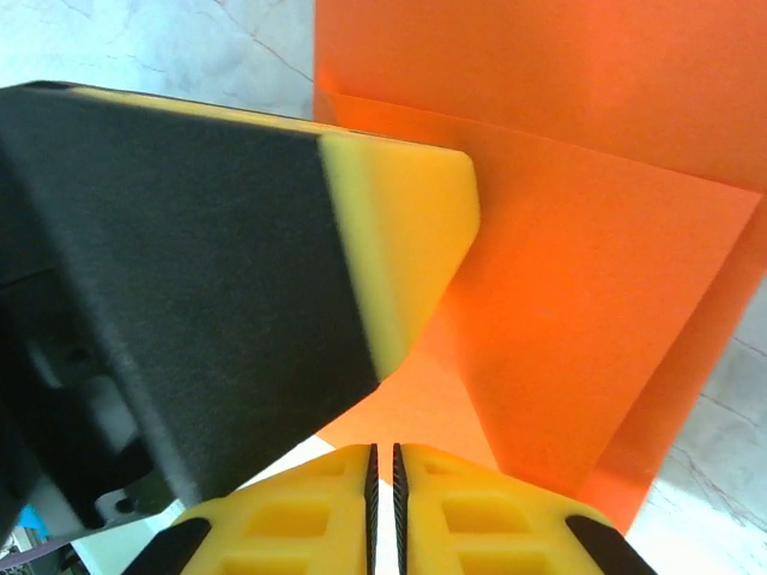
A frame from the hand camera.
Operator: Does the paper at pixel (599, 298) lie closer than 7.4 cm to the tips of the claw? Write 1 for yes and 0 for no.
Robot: 1
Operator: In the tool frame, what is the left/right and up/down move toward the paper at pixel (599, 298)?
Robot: right by 3.9 cm / up by 3.3 cm
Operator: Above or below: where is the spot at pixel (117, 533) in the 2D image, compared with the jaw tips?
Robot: below
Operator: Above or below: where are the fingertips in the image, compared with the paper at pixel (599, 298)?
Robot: below
